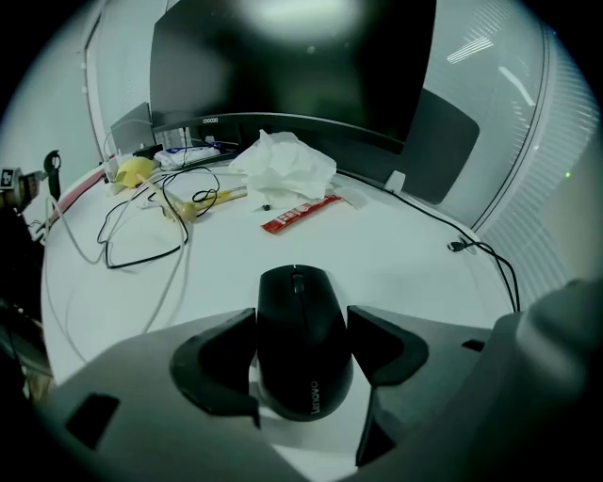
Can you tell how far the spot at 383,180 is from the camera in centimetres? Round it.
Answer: 31 cm
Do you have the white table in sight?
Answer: Yep
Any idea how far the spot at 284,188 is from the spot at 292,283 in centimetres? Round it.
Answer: 16 cm
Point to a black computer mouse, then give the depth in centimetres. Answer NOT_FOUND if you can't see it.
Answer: 303,344, 9 cm
